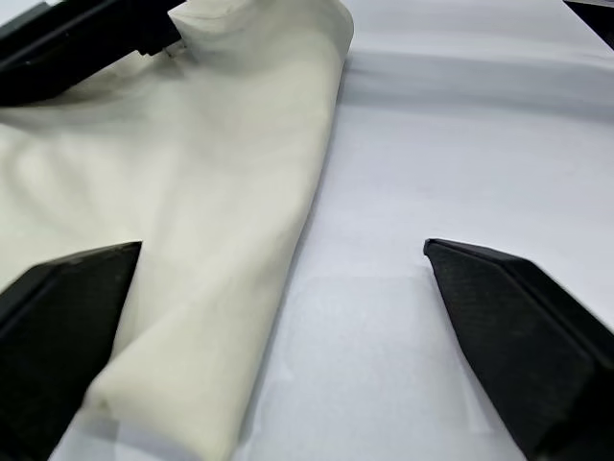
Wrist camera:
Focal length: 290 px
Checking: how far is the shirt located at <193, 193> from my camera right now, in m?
The distance between the lens and the shirt located at <193, 193> is 0.11m.

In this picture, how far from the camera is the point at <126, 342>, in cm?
The camera is separated from the point at <126, 342> by 8cm.

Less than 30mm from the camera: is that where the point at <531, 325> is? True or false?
False

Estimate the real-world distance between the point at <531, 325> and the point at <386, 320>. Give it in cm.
The segment joining the point at <531, 325> and the point at <386, 320> has a length of 4cm.

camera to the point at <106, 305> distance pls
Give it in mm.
The point at <106, 305> is at a depth of 76mm.

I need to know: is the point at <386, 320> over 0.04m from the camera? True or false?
True

